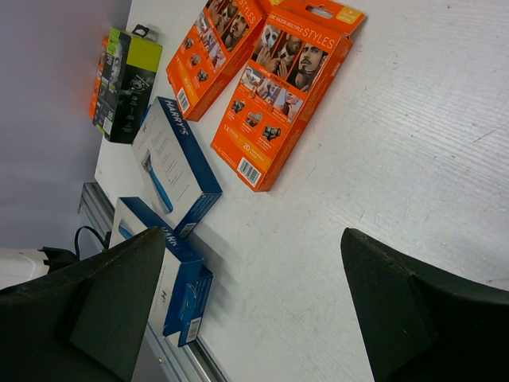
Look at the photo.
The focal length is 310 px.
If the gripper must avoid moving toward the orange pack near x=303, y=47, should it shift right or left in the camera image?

Left

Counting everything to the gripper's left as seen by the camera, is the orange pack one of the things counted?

No

